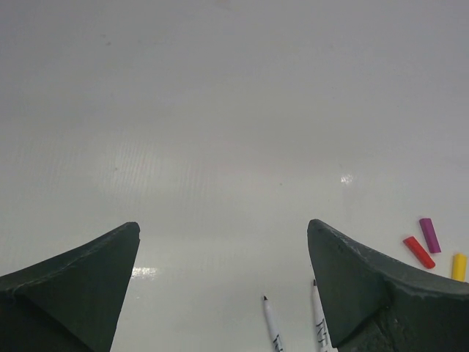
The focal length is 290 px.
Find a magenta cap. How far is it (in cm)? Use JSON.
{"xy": [426, 223], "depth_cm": 34.1}
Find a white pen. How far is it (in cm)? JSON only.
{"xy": [274, 333], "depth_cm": 28.6}
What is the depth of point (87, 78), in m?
0.343
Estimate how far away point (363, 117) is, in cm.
38.3
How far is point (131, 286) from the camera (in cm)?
28.2
